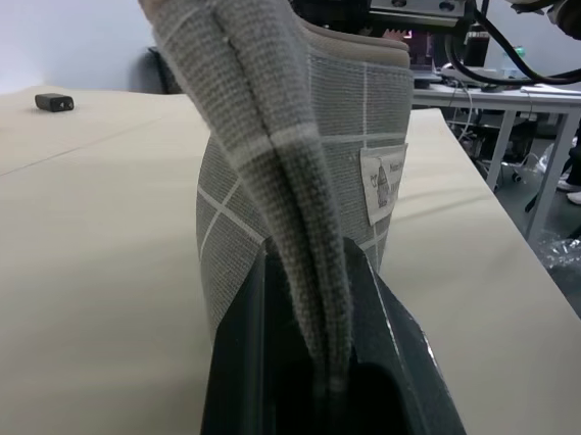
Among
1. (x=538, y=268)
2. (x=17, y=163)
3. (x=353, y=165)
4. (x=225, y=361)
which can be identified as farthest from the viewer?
(x=17, y=163)

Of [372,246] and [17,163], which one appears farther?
[17,163]

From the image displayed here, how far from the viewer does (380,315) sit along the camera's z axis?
0.066m

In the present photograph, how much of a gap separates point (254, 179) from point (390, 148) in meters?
0.110

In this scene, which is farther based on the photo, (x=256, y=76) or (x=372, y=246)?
(x=372, y=246)

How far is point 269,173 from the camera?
2.42 inches

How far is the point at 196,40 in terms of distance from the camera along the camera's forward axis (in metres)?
0.061

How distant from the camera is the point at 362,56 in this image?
5.33 inches

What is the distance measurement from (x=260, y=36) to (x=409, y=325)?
0.171 feet

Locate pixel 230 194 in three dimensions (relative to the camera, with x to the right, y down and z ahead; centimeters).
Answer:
(-1.8, -0.7, 12.1)

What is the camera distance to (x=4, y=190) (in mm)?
304

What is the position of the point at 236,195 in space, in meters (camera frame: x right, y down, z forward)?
(-0.016, -0.006, 0.119)

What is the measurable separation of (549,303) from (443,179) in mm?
182

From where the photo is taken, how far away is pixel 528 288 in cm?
22.7

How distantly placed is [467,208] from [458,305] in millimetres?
139

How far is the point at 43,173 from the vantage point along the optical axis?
1.128ft

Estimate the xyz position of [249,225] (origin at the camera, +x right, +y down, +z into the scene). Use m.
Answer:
(-0.012, 0.002, 0.114)

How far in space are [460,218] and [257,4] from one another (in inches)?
11.00

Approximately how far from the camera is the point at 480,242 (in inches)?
10.71

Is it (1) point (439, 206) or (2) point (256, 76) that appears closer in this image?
(2) point (256, 76)

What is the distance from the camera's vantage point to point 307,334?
6.3 centimetres

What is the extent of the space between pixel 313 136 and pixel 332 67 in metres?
0.071

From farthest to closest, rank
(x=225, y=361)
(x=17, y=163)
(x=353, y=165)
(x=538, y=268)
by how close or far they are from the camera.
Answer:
1. (x=17, y=163)
2. (x=538, y=268)
3. (x=353, y=165)
4. (x=225, y=361)
